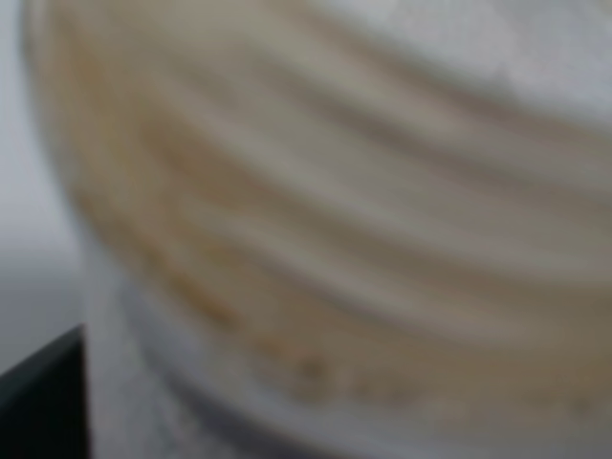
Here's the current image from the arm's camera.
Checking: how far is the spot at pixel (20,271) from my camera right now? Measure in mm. 137 mm.
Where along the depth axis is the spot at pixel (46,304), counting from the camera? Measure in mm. The depth is 134 mm.
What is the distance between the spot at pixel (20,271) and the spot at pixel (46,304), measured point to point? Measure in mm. approx 10 mm
